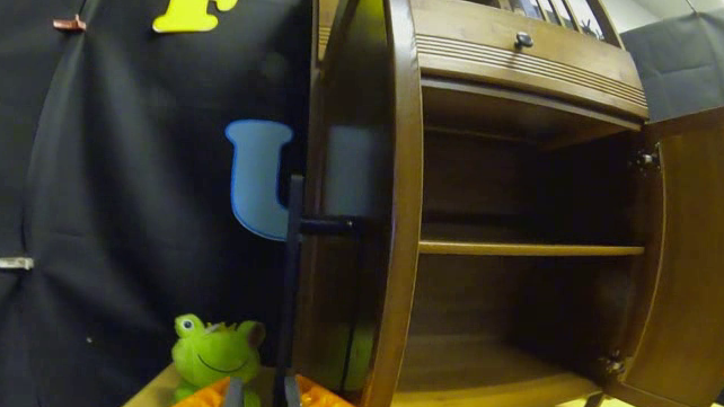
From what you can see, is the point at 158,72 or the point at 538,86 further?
the point at 158,72

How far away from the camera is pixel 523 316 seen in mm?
834

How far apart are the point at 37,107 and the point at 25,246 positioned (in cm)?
39.9

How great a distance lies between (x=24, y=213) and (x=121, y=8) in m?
0.72

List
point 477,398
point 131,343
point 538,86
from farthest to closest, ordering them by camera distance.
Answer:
point 131,343 > point 477,398 > point 538,86

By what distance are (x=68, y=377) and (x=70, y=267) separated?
0.38m

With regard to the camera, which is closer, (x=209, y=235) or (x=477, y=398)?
(x=477, y=398)

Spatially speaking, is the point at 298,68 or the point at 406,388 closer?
the point at 406,388

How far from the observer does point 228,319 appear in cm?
83.0

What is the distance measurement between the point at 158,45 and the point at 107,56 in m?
0.15

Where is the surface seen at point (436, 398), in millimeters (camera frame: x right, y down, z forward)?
(154, 373, 537)

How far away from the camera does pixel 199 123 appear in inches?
31.68

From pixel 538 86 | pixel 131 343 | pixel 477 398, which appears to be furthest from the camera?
pixel 131 343

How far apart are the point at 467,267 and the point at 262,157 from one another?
589 millimetres

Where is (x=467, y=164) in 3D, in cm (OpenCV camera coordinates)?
(24.0, -9.8, 78.3)

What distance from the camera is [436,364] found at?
69.1 centimetres

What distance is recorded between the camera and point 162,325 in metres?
0.77

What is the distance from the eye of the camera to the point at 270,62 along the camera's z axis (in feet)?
2.84

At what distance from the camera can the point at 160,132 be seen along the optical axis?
768 mm

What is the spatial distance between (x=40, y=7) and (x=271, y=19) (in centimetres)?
64.0

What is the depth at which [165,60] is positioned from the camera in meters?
0.78

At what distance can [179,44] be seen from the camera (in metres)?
0.79

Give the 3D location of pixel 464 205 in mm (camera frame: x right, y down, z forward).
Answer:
(228, 5, 780)
